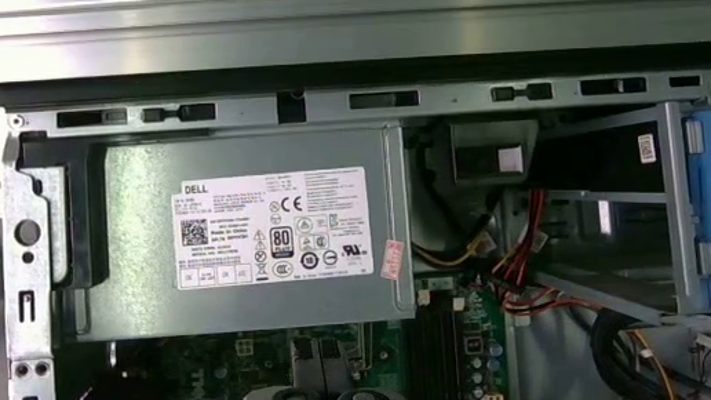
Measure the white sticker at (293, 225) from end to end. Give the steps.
True size ≈ 7.7 cm
Edge pixels: (174, 236), (367, 219)
Size in pixels = √((367 − 174)² + (236 − 219)²) = 194 px
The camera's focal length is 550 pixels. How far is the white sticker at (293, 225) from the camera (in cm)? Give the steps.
Depth = focal length × true size / size in pixels = 550 × 7.7 / 194 = 21.8 cm
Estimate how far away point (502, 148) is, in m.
0.22
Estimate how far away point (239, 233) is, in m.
0.21
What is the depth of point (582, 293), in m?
0.28
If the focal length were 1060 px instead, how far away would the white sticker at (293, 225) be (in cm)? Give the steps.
Depth = focal length × true size / size in pixels = 1060 × 7.7 / 194 = 42.1 cm
